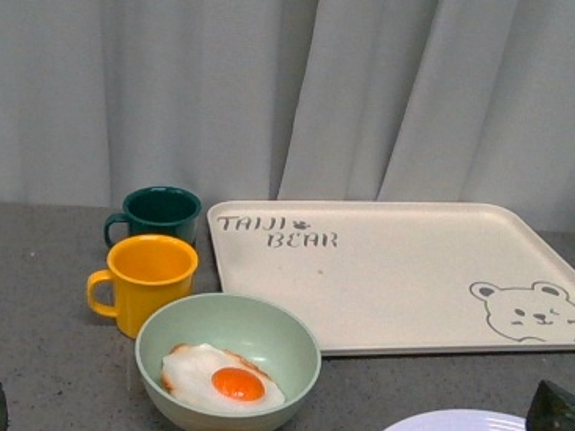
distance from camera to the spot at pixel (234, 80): 69.7 centimeters
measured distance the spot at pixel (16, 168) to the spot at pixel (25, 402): 35.4 centimeters
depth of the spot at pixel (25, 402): 44.2 centimeters
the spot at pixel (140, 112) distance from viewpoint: 70.6 centimeters
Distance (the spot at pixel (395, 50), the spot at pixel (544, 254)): 28.3 centimeters
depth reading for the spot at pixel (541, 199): 80.3 centimeters
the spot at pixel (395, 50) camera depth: 71.5 centimeters
